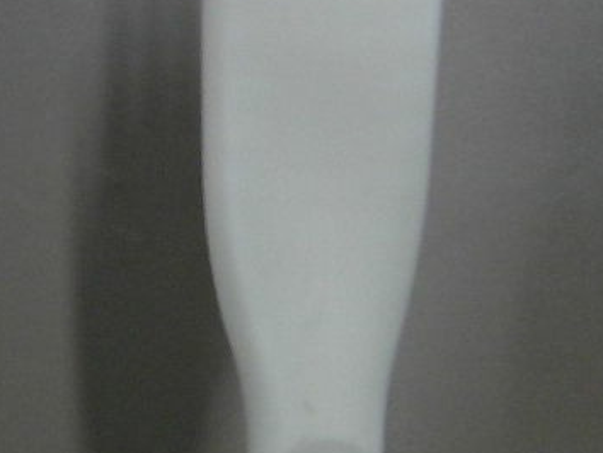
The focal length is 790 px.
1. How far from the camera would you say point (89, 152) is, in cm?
25.7
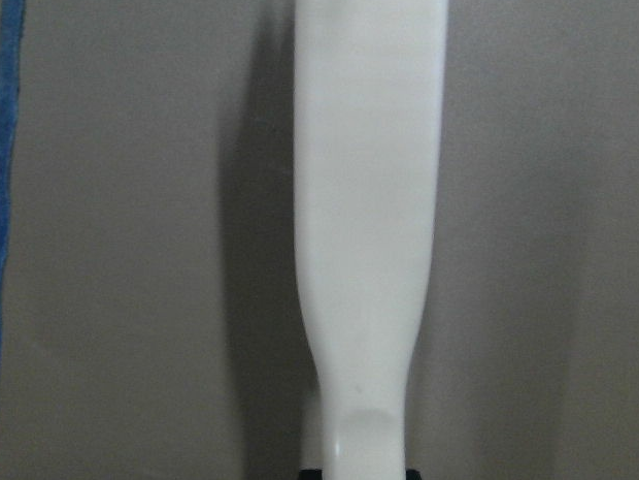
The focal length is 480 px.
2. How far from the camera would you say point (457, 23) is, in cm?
20.7
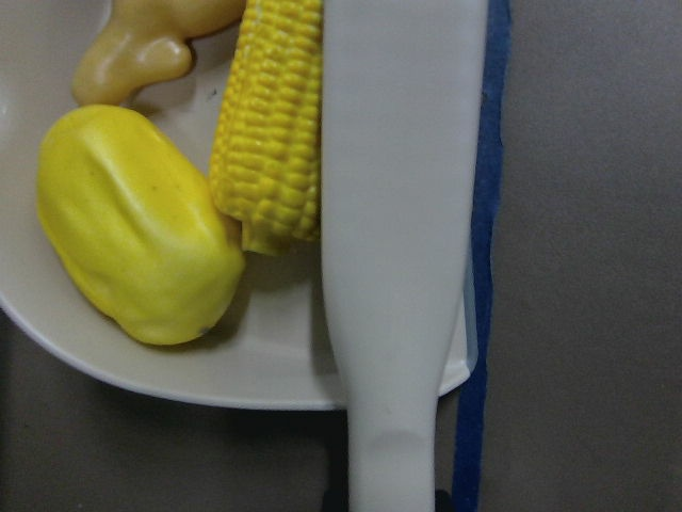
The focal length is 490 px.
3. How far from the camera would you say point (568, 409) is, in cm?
17.4
